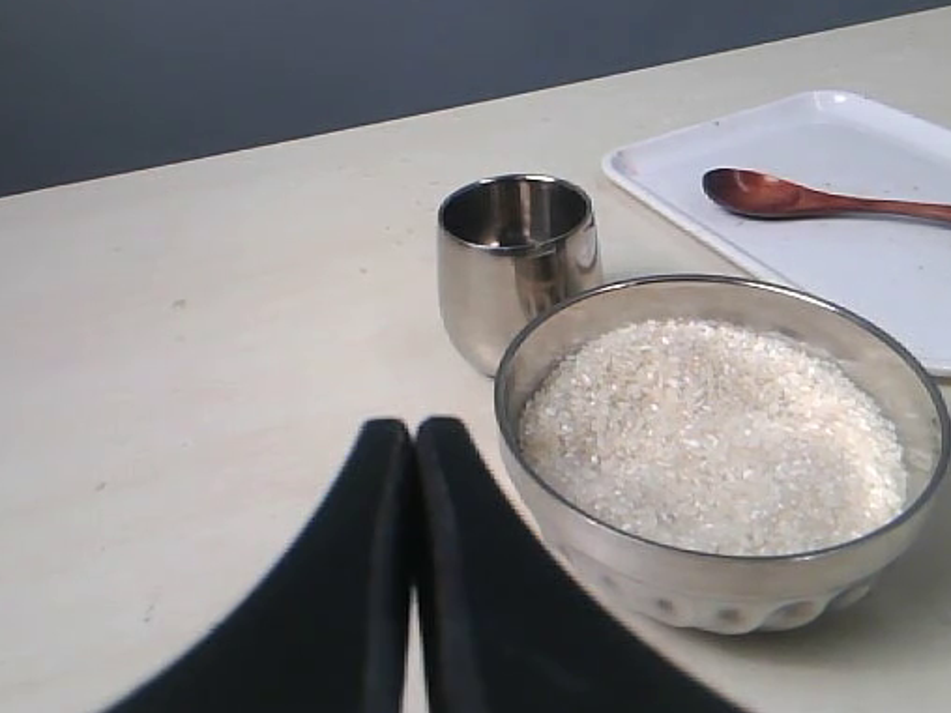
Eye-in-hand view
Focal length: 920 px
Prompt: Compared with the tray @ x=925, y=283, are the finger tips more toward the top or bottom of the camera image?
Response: Bottom.

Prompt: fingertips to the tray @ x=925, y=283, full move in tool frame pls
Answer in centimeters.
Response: 26.2 centimeters right, 11.2 centimeters down and 33.1 centimeters forward.

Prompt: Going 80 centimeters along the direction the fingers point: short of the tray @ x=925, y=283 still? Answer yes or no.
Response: No.

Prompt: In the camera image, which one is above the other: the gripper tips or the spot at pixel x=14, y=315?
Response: The spot at pixel x=14, y=315.

